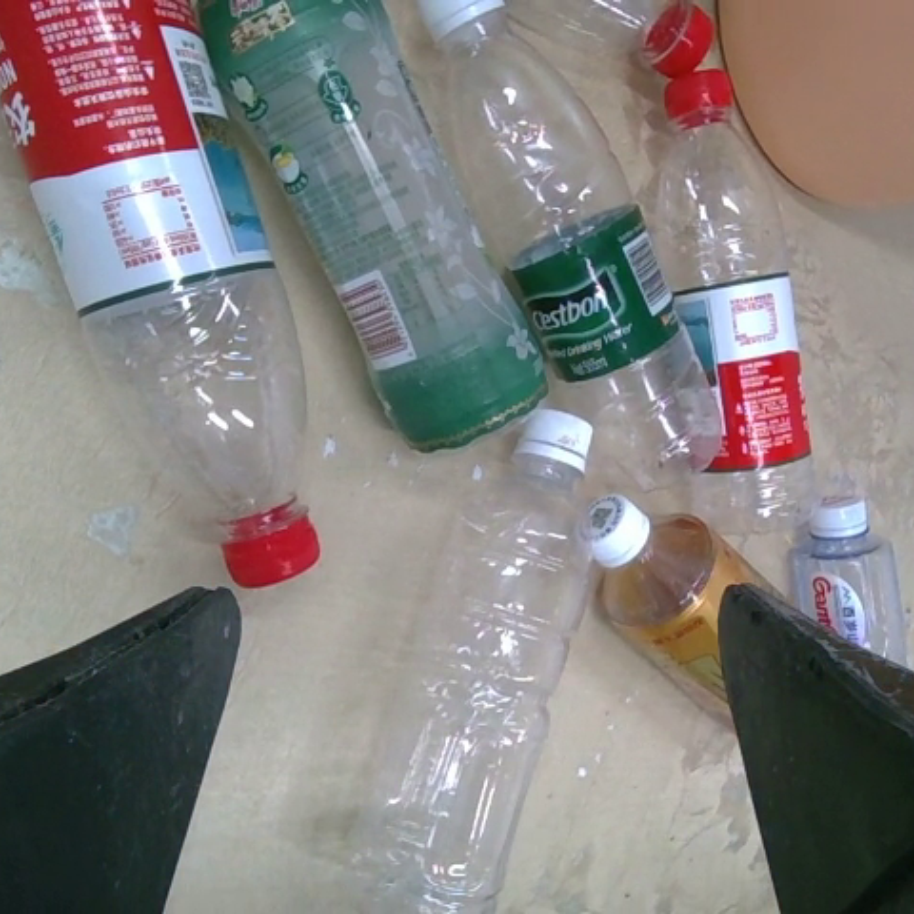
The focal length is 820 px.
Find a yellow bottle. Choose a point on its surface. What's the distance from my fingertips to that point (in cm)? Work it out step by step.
Where the fingertips would meet: pixel (475, 598), depth ≈ 14.8 cm
Yellow bottle: pixel (669, 562), depth ≈ 37.8 cm
Forward = object depth − fingertip depth = 37.8 − 14.8 = 23.0 cm
Right of the fingertips ≈ 7.8 cm
Down from the fingertips ≈ 2.1 cm
Distance = √(forward² + right² + down²) = √(23.0² + 7.8² + 2.1²) = 24.4 cm
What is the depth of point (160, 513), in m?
0.30
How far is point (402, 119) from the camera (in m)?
0.28
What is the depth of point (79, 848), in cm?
9.4
